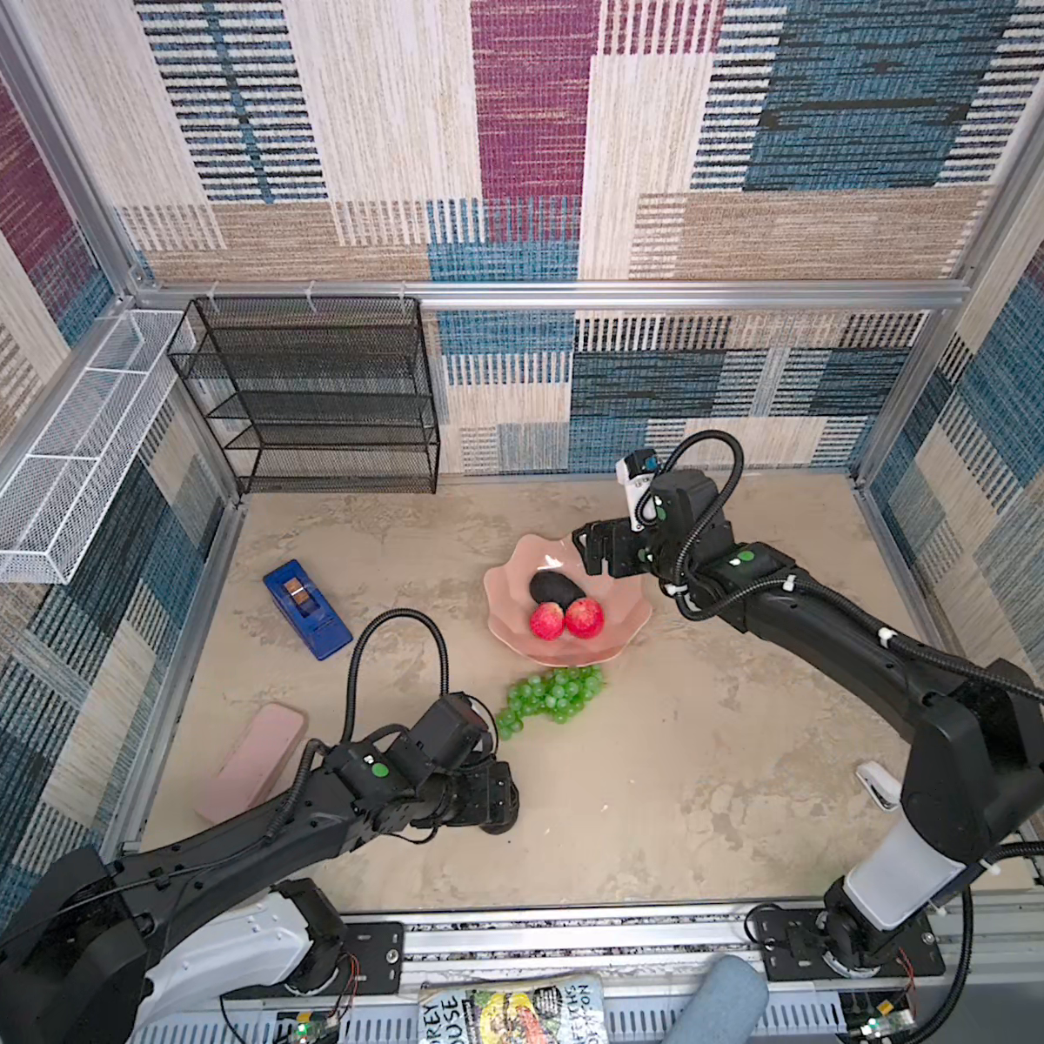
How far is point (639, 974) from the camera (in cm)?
74.1
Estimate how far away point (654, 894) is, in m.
0.797
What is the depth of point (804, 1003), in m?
0.723
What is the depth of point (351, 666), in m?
0.718
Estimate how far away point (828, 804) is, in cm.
85.8
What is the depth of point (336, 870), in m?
0.814
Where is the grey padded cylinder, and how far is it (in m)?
(728, 1000), 0.696 m
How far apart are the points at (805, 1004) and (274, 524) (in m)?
1.030
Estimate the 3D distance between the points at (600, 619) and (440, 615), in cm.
25.5
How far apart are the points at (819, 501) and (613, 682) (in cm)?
54.8
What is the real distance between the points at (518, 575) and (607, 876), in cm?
44.2
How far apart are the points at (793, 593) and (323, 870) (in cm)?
64.6
